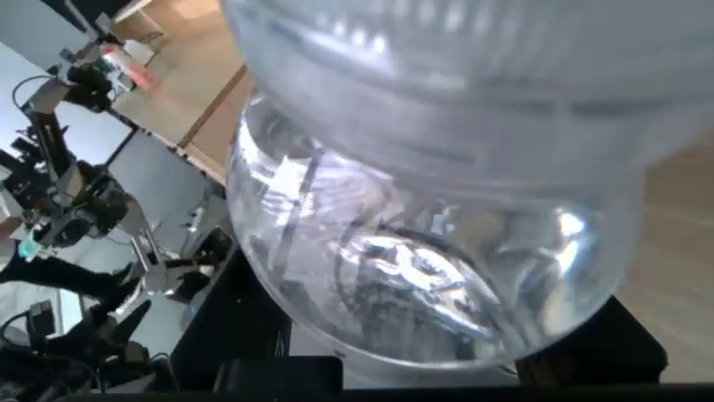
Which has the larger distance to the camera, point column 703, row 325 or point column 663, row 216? Point column 663, row 216, by depth.
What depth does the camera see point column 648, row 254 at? Maybe 43.4 cm.
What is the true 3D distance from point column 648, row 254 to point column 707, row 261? I get 5.1 cm.
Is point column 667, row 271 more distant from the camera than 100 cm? no
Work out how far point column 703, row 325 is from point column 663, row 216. Somewhere around 13.4 cm.
